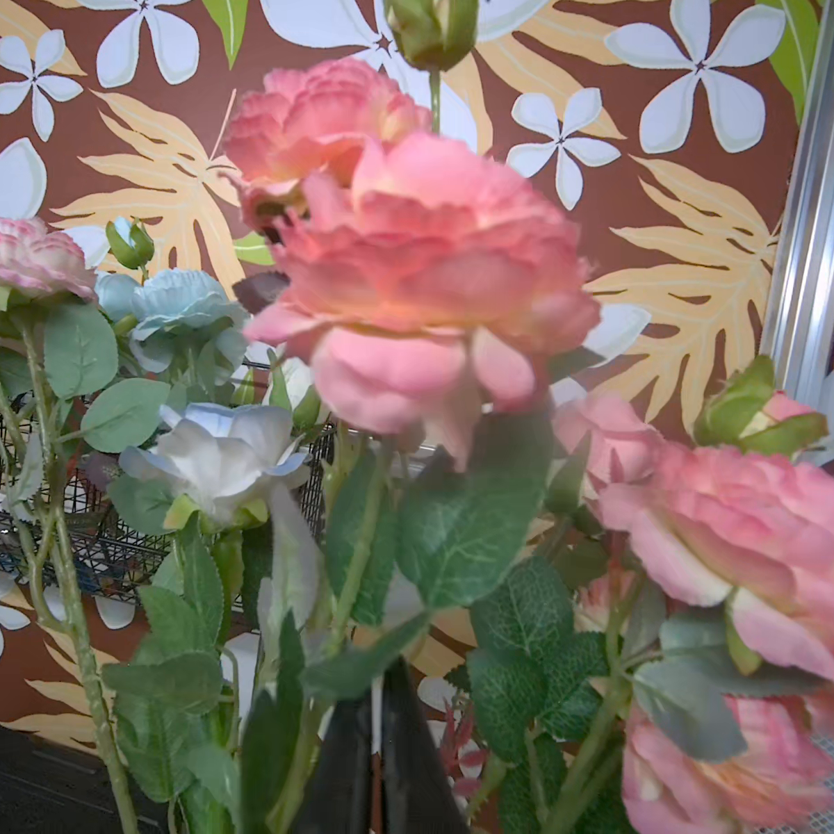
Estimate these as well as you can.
The pink flowers sits 7.6 cm from the camera.
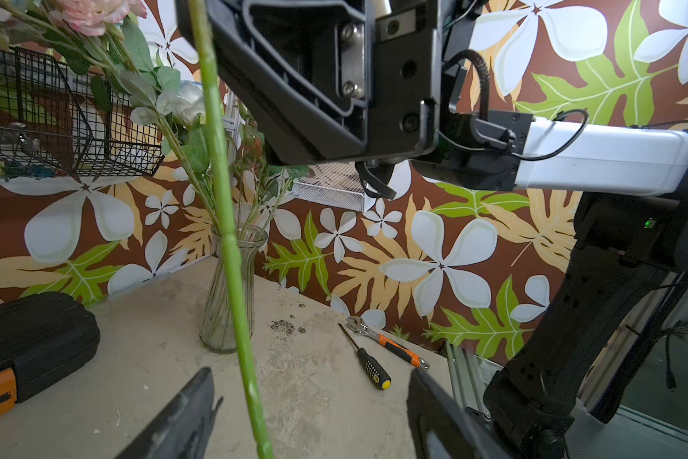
The vase at [213, 324] sits 48.2 cm from the camera.
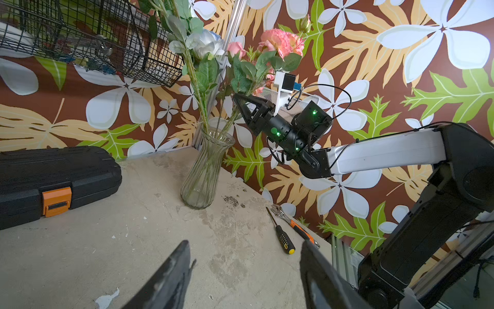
The vase at [203, 173] sits 49.5 cm from the camera.
